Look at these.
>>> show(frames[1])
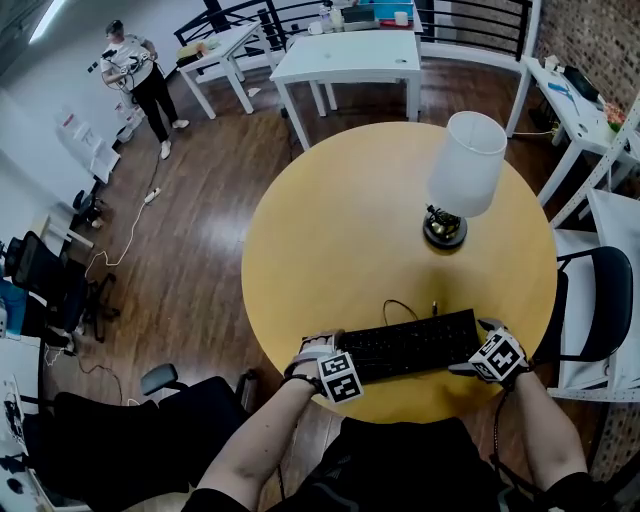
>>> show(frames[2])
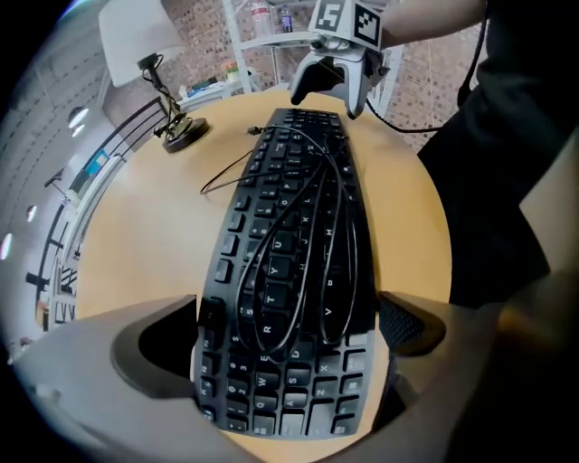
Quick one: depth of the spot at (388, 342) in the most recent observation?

6.7 centimeters

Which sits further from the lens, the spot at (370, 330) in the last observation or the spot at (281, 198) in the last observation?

The spot at (281, 198) in the last observation

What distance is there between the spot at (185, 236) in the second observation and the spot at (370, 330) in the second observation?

19.9 centimeters

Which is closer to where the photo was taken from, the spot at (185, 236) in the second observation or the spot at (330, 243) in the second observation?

The spot at (330, 243) in the second observation

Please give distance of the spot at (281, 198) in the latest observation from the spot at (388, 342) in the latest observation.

14.3 centimeters

